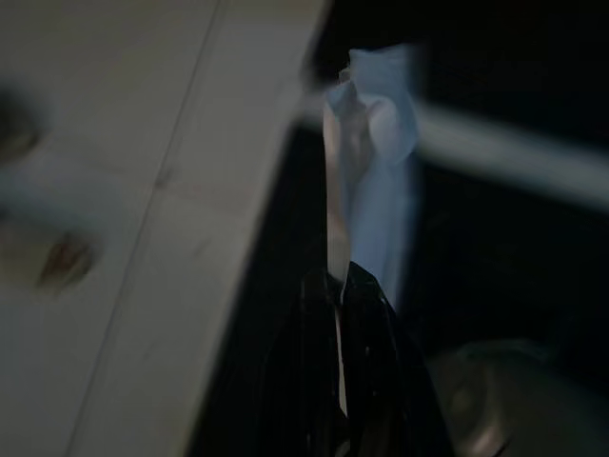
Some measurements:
Estimate the true distance between the point at (303, 375) and the point at (328, 275).
A: 17 mm
B: 48 mm
C: 29 mm
Answer: C
Next: the point at (335, 406) or the point at (328, 275), which is closer to the camera?
A: the point at (328, 275)
B: the point at (335, 406)
Answer: B
Give me the range from the camera to the point at (343, 304).
A: 85 mm
B: 45 mm
Answer: A
depth from camera for the point at (303, 375)
A: 131 mm
B: 243 mm
C: 449 mm
D: 71 mm
Answer: D
